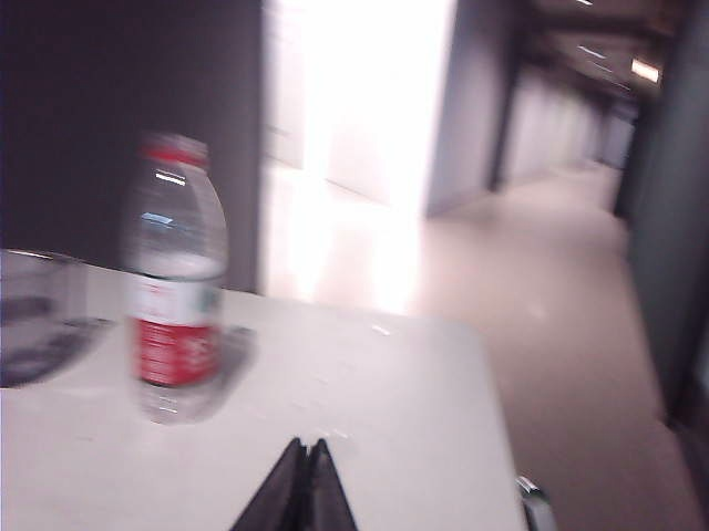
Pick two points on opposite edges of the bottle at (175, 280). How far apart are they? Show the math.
Real size ~ 23.3 cm
Opposite edges: (175, 135), (175, 422)
Size in the image = 422 - 135 = 287 px
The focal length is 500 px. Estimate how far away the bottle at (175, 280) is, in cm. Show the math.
Distance from the camera = focal length * real size / size in the image = 500 * 23.3 / 287 = 40.6 cm
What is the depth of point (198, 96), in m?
2.158
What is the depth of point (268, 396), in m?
0.479
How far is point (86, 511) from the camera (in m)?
0.326
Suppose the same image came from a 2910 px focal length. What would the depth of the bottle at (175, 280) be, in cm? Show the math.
Distance from the camera = focal length * real size / size in the image = 2910 * 23.3 / 287 = 236.2 cm
